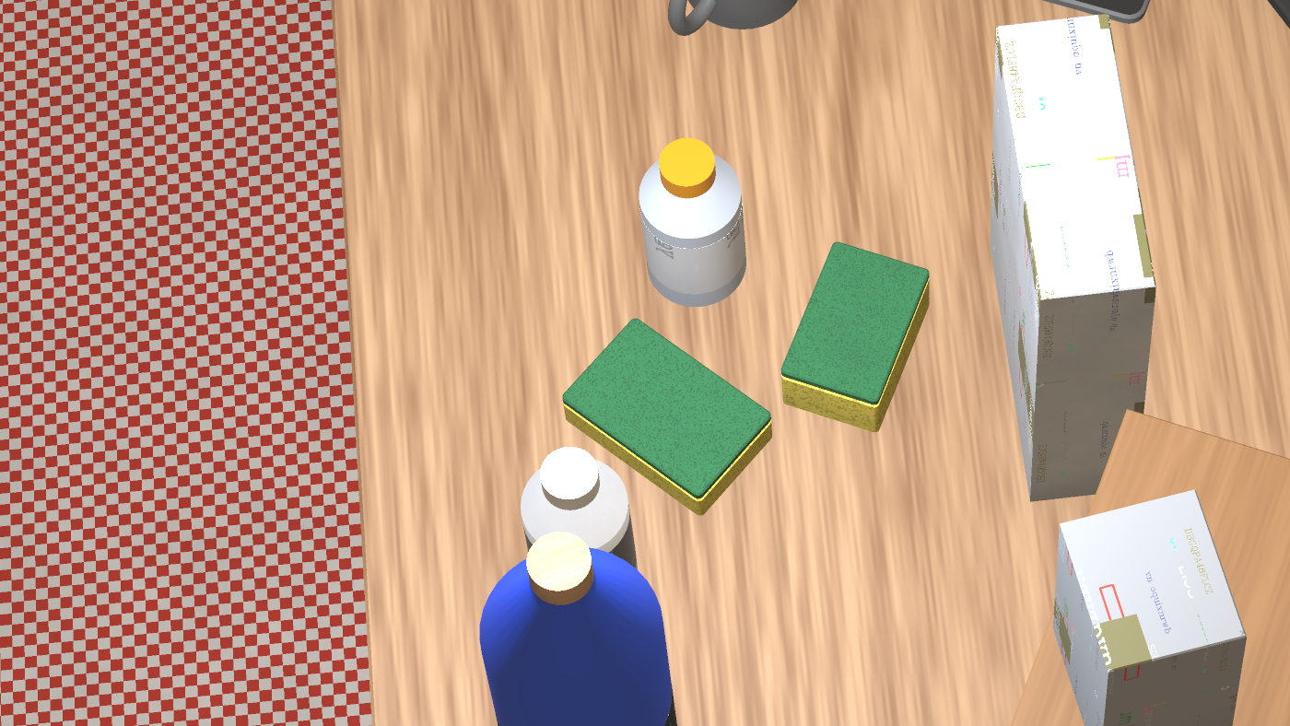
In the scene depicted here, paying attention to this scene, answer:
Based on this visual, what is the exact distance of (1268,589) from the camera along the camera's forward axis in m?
2.096

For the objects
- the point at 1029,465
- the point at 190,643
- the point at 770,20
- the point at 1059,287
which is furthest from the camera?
the point at 190,643

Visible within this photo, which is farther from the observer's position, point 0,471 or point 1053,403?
point 0,471

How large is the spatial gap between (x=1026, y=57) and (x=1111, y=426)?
20.6cm

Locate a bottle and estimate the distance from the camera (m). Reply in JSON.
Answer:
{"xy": [576, 641], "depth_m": 2.022}

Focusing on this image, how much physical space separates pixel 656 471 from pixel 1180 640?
1.491 ft

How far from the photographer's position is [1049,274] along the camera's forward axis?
2.141m

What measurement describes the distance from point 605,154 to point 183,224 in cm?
108.9

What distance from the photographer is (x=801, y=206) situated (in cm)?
243.2

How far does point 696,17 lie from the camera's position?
8.072 ft

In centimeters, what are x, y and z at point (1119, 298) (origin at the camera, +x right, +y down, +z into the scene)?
(23.4, -3.2, 214.2)

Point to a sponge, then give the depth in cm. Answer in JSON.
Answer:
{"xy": [855, 336], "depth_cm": 234.7}

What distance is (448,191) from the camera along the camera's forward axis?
2450 millimetres

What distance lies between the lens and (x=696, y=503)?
2.333 meters

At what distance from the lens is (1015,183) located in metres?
2.197

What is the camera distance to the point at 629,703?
2058 mm

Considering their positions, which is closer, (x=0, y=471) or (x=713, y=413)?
(x=713, y=413)

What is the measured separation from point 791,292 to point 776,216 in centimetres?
4.9

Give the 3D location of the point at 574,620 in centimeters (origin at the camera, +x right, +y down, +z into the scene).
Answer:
(-3.3, 12.0, 201.5)
